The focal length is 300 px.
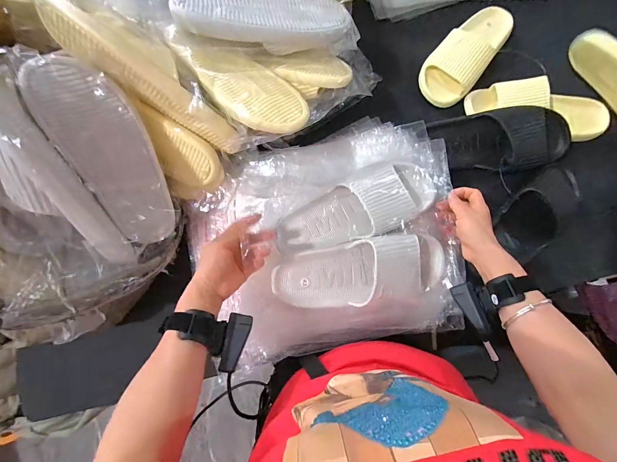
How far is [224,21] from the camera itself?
0.420 m

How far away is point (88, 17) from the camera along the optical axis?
1.143 ft

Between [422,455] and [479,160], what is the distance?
0.516 meters

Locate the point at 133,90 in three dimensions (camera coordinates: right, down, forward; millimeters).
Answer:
(-234, -189, 417)

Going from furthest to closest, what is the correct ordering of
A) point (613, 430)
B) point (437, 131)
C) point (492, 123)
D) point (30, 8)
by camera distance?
point (437, 131) > point (492, 123) > point (30, 8) > point (613, 430)

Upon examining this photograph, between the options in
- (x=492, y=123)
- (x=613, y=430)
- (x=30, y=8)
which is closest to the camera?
(x=613, y=430)

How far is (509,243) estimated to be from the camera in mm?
522

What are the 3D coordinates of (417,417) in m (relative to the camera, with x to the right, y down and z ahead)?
(0.069, 0.118, 0.189)

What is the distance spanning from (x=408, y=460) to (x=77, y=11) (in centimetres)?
51.3

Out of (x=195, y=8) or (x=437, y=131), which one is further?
(x=437, y=131)

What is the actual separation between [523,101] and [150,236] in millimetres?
697

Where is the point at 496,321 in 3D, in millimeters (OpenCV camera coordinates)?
(247, 118, 386)

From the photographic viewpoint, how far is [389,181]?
46.7 cm

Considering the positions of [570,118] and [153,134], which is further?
[570,118]

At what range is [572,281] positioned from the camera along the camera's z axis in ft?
2.607

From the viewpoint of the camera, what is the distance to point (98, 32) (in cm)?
34.8

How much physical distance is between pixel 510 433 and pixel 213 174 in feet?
1.576

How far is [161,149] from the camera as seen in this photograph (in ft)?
1.559

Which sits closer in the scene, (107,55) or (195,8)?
(107,55)

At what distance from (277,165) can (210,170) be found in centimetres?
11.0

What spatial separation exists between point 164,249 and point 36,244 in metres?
0.149

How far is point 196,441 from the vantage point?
1165 mm

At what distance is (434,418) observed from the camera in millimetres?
185
